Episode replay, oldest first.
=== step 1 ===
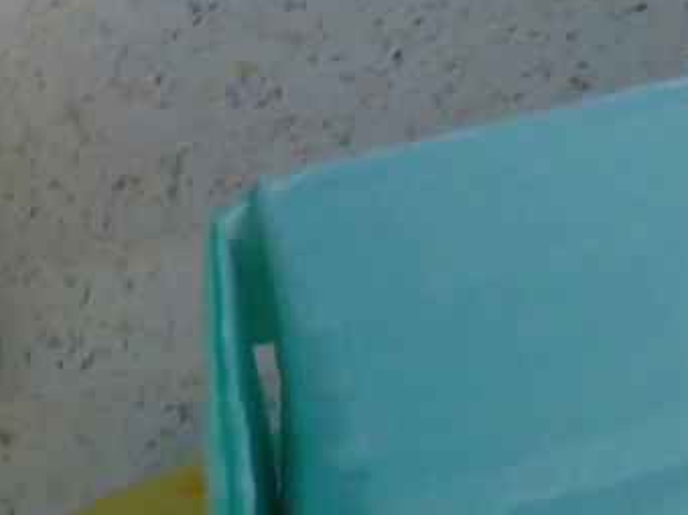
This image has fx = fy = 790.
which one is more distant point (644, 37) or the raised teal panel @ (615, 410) Point (644, 37)
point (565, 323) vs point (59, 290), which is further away Point (59, 290)
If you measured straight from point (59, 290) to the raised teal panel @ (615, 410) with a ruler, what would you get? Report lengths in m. 0.116 m
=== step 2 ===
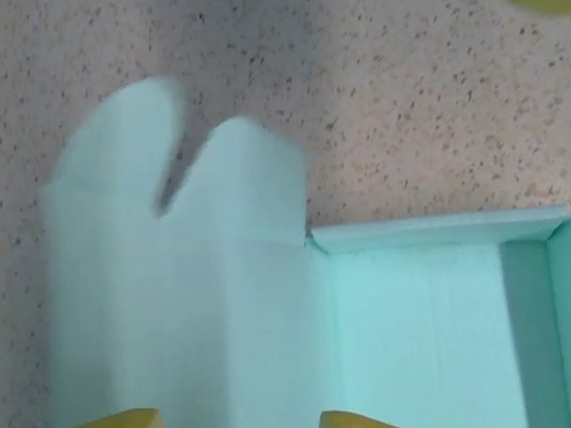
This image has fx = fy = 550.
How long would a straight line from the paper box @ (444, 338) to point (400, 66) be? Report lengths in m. 0.136 m
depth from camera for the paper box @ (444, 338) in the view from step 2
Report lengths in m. 0.260 m
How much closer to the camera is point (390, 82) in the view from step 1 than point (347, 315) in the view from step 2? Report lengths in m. 0.085 m
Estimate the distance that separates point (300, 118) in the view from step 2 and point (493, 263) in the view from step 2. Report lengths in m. 0.118 m
